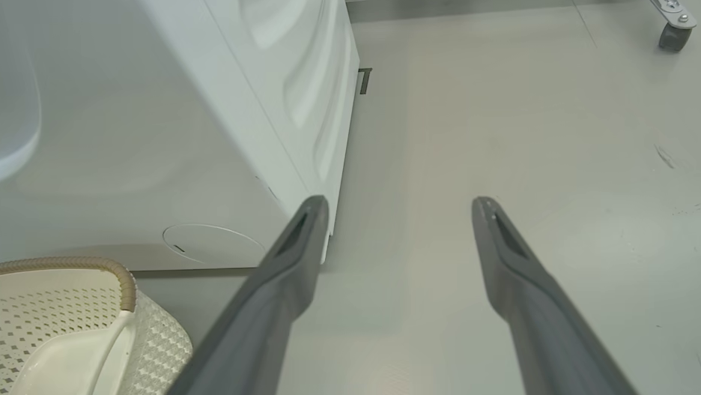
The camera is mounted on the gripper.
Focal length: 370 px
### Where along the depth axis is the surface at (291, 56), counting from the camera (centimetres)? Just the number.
36.6

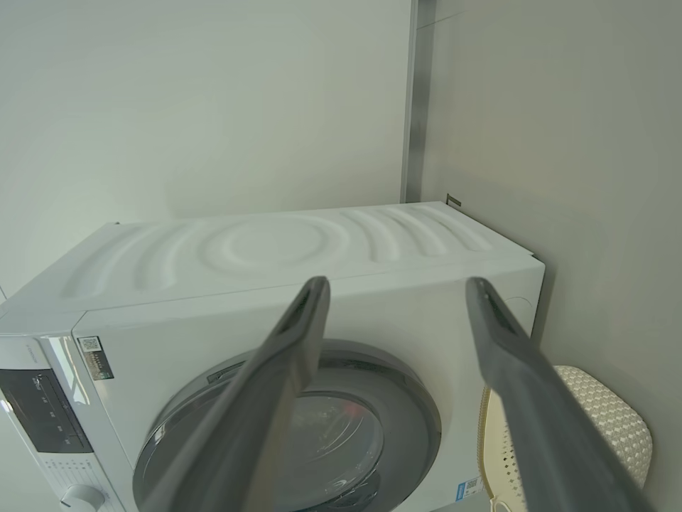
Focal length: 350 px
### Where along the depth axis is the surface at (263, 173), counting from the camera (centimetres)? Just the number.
87.9

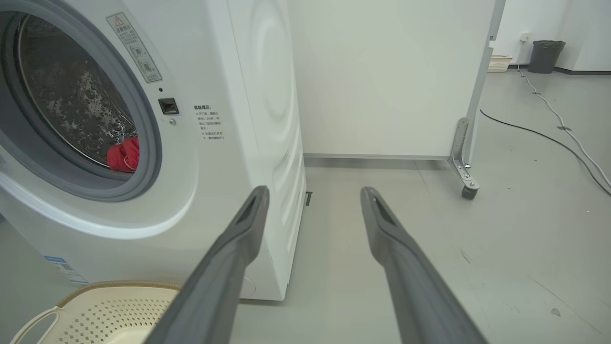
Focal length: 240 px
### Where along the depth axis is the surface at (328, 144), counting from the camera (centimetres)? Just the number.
91.6

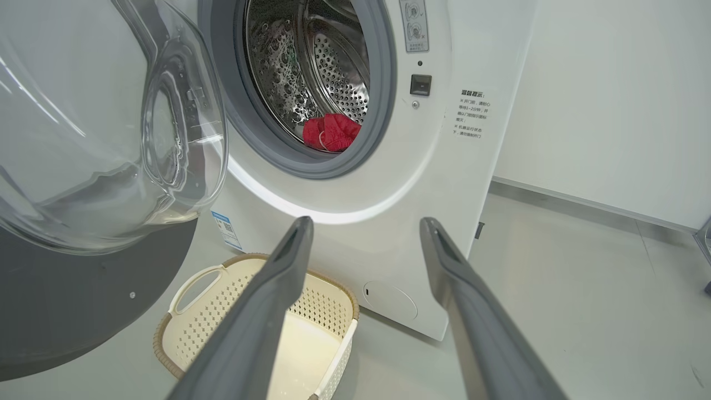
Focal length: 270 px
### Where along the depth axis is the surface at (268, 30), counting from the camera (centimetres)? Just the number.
57.9

